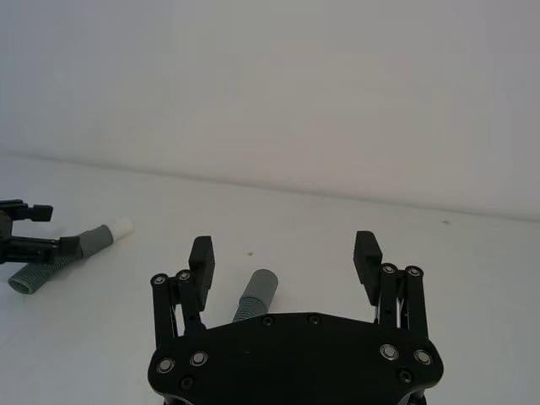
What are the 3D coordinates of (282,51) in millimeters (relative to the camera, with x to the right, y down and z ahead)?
(13, -187, 408)

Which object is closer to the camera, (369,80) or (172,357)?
(172,357)

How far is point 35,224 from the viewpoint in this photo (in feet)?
1.373

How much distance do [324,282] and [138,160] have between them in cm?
37.1

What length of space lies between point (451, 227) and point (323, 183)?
0.188 m

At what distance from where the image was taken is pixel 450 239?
0.432m

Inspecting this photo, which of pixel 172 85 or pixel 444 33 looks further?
pixel 172 85

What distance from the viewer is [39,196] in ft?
1.551

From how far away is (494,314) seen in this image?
33.2 centimetres

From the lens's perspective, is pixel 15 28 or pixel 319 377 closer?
pixel 319 377

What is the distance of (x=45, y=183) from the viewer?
0.502 metres

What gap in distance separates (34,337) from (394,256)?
376 mm

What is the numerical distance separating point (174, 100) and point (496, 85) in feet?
1.361

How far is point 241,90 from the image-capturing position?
1.466ft

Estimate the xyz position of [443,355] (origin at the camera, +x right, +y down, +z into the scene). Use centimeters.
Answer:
(15.2, 13.5, 29.0)

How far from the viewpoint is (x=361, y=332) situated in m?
0.112

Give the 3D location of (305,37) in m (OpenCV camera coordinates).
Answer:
(0.040, -0.197, 0.394)

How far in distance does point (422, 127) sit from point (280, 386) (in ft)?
1.358

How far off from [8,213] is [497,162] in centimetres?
57.0

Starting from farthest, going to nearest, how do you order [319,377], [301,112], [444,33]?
1. [301,112]
2. [444,33]
3. [319,377]

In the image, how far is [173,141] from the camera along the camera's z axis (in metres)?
0.514

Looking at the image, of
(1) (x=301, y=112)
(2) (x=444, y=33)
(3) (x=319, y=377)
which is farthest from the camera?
(1) (x=301, y=112)

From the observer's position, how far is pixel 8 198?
0.463 metres
